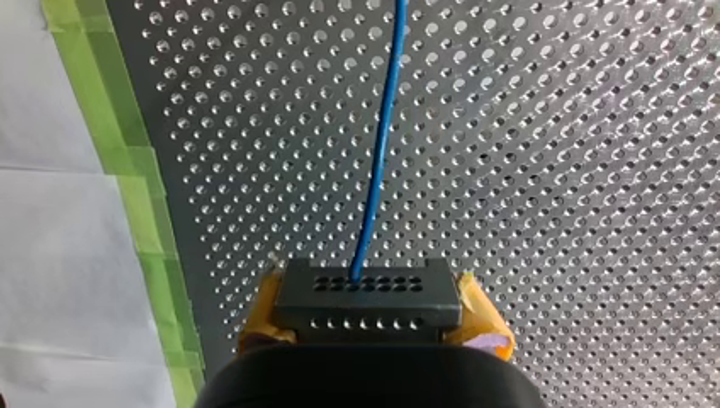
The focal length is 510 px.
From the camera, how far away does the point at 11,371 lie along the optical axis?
637 millimetres

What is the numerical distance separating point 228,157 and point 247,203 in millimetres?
44

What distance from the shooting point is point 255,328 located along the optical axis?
11.5cm

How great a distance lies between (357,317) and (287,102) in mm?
310

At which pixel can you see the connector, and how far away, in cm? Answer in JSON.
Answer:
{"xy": [365, 294], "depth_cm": 11.8}

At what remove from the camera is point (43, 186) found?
18.26 inches

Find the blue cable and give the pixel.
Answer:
[379, 145]

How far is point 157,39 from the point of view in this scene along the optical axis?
0.38 metres

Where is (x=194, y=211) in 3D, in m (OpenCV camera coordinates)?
(-0.150, -0.006, 0.457)

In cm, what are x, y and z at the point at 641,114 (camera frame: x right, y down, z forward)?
(20.6, -7.7, 38.0)

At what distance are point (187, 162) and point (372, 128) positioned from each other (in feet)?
0.53

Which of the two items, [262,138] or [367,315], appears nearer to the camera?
[367,315]

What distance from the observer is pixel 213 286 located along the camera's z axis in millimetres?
500

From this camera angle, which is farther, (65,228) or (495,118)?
(65,228)

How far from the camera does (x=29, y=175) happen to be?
0.46 m

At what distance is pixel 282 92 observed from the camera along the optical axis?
0.39 metres

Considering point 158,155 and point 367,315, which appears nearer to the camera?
point 367,315

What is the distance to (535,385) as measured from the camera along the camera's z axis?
52.6cm
